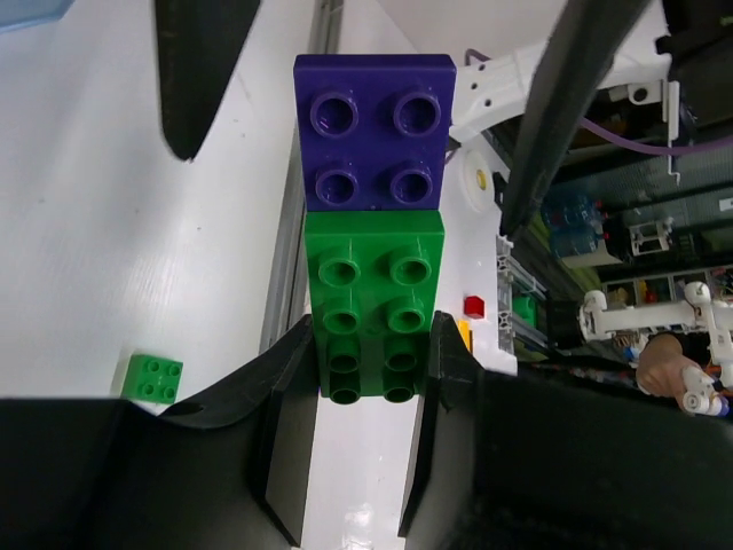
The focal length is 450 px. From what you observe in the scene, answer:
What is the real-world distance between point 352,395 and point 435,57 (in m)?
0.094

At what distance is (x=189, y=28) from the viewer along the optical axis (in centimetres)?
10.7

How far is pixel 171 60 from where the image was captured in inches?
4.13

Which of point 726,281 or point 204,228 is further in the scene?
point 726,281

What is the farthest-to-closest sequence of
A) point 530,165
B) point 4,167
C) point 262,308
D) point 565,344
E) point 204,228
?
1. point 565,344
2. point 262,308
3. point 204,228
4. point 4,167
5. point 530,165

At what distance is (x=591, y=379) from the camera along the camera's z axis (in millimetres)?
1030

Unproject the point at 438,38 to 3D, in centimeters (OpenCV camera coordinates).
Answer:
(11.7, -39.3, 72.9)

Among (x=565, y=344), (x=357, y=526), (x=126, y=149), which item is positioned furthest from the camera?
(x=565, y=344)

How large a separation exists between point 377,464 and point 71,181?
413mm

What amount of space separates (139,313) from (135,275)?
29 millimetres

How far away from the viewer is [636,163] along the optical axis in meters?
3.957

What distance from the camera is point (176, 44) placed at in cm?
10.4

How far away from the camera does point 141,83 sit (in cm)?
36.3

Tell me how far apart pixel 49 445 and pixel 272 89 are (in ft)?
1.663

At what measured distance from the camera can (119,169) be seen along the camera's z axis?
0.338 meters

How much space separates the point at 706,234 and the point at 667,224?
17.02 inches

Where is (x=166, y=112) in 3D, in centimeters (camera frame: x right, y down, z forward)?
(-4.9, -4.1, 11.0)

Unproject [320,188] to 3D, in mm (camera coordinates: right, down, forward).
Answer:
(-10, -20, 97)

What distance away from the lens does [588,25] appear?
9.2 cm

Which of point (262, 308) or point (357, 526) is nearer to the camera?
point (262, 308)

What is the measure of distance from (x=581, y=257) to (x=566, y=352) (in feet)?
11.308

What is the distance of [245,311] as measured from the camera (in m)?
0.410
